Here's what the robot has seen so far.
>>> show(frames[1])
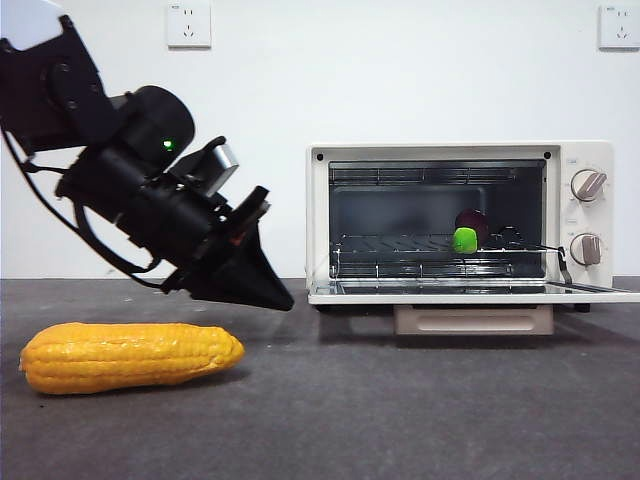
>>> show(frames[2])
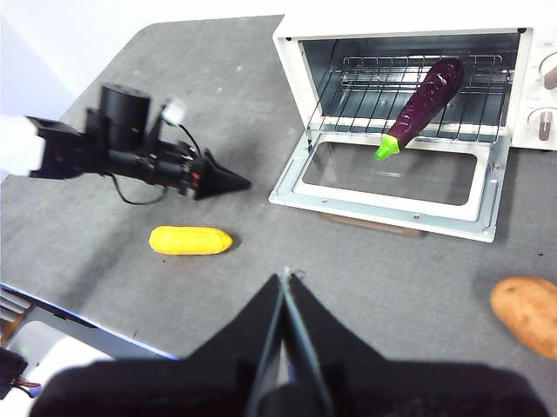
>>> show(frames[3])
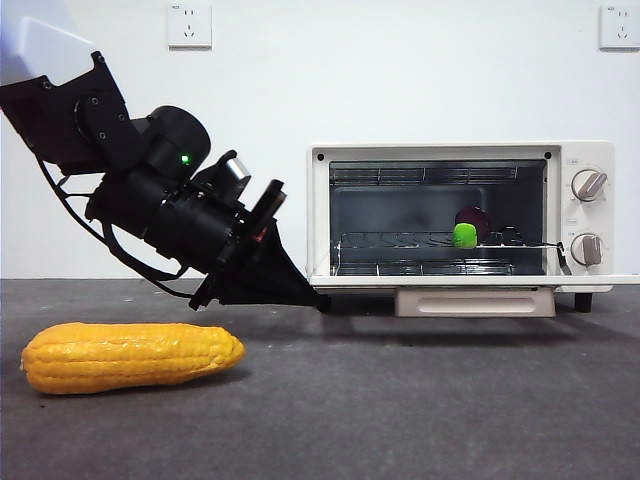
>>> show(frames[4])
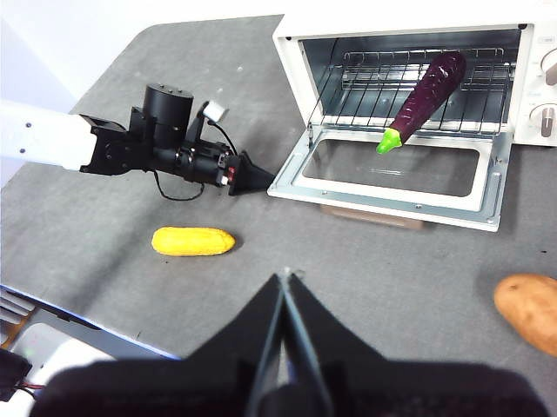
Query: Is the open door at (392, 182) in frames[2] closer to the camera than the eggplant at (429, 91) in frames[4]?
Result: no
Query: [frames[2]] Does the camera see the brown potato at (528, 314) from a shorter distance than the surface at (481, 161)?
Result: yes
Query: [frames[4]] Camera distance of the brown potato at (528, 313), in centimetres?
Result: approximately 37.1 cm
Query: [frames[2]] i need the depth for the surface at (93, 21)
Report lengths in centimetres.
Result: approximately 120.4 cm
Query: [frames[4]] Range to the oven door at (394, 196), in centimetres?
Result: approximately 50.6 cm
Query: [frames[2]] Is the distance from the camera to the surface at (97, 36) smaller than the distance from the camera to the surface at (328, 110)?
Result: no
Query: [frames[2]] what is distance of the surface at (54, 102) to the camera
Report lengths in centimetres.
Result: approximately 159.3 cm
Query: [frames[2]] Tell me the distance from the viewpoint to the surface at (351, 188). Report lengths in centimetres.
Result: approximately 58.2 cm
